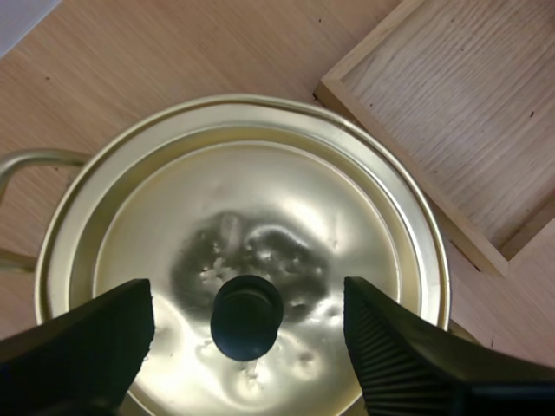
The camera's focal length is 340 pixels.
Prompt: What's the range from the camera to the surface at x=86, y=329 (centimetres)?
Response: 7.9

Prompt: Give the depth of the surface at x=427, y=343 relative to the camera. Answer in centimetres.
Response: 6.7

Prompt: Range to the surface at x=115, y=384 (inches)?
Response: 3.6

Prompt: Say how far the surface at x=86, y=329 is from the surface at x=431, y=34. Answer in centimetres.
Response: 23.2

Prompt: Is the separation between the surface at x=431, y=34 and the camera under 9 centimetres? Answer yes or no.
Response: no

